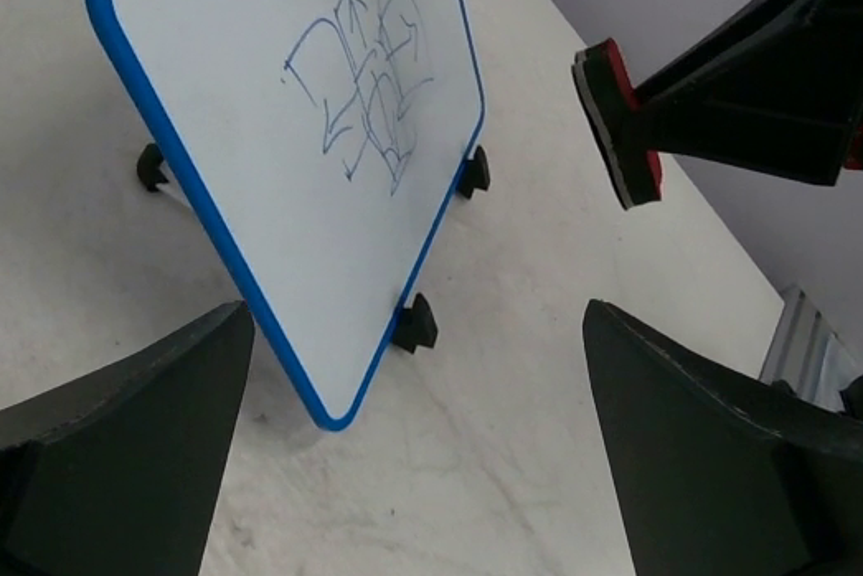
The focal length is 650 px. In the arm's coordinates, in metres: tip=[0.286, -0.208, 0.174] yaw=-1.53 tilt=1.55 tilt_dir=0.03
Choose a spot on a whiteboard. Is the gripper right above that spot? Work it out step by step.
Whiteboard: pixel (278, 17)
Going straight down, the gripper lands at: (186, 498)
Error right in the image ≈ -0.038 m (as if seen from straight overhead; perspective puts the point's pixel right of the landing spot)
Error up in the image ≈ 0.141 m
Image right, in the arm's axes = (cos(yaw), sin(yaw)) = (cos(-1.53), sin(-1.53)) = (0.041, -0.999)
Image up, in the arm's axes = (-sin(yaw), cos(yaw)) = (0.999, 0.041)
Move = error right * image right + error up * image up = -0.038 * (0.041, -0.999) + 0.141 * (0.999, 0.041) = (0.139, 0.044) m
Goal = tip + move = (0.286, -0.208) + (0.139, 0.044) = (0.425, -0.164) m
Distance to move = sqrt(0.139^2 + 0.044^2) = 0.146 m
Lined up (within 0.02 m)? 0.146 >= 0.02, so no
